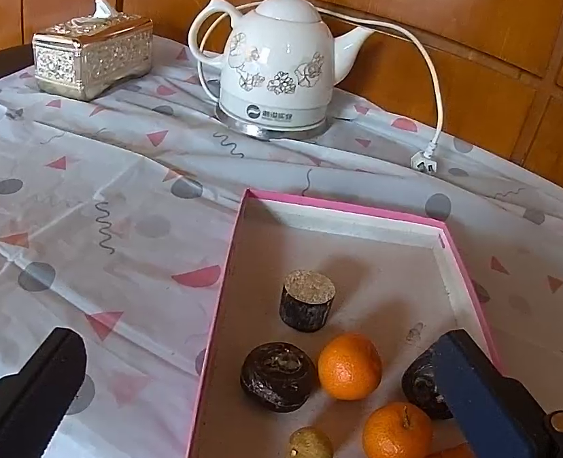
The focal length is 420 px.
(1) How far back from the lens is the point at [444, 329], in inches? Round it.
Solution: 12 inches
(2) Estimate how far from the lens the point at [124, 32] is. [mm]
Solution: 528 millimetres
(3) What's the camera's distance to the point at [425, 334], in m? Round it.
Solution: 0.29 metres
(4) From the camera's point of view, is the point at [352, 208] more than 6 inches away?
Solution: Yes
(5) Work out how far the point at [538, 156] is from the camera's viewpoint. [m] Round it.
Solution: 0.52 metres
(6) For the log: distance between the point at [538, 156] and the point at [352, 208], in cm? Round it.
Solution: 36 centimetres
